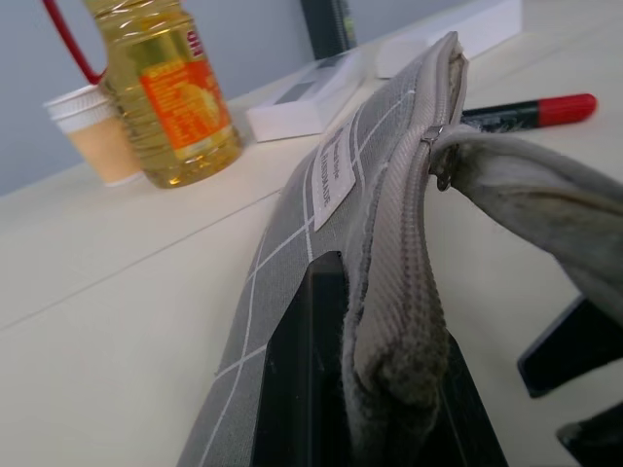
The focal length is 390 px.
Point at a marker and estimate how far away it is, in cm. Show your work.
Position in the image: (568, 109)
Opposite edges: (528, 101), (531, 128)
Apparent span = sqrt((531 - 528)^2 + (128 - 101)^2) = 27 px
Physical span: about 1.7 cm
Distance from the camera = focal length * physical span / apparent span = 390 * 1.7 / 27 = 24.6 cm
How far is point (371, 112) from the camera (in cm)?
14.0
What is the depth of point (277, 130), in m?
0.368
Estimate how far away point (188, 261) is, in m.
0.233
